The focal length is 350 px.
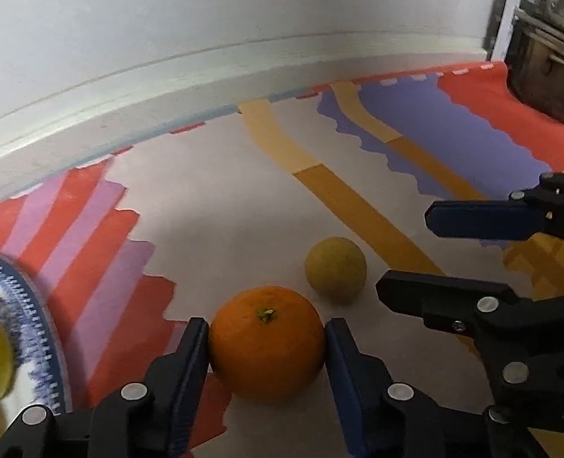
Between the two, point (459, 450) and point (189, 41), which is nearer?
point (459, 450)

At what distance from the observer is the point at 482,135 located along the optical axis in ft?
0.924

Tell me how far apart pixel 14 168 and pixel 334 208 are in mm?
205

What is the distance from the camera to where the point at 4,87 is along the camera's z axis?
14.8cm

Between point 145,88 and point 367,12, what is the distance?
21.1 centimetres

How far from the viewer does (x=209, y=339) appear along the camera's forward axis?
0.110m

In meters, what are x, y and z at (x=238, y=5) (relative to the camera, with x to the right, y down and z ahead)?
(-0.029, -0.158, 0.207)

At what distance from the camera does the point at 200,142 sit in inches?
8.83

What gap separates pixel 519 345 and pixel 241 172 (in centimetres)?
17.9

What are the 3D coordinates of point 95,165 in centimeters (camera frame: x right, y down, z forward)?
(-12.2, -4.3, 20.1)

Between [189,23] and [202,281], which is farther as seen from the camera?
[189,23]

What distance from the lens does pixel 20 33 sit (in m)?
0.134

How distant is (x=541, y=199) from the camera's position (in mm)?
120

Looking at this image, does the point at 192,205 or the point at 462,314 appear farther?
the point at 192,205

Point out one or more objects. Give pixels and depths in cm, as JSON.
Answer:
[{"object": "yellow-green round fruit", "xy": [336, 268], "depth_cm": 14.4}, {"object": "large orange", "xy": [267, 342], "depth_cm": 10.1}, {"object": "blue-and-white plate", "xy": [43, 324], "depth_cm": 11.8}]

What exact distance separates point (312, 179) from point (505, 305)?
5.79 inches

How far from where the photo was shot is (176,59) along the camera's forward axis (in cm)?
21.0

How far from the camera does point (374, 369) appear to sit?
0.292 feet
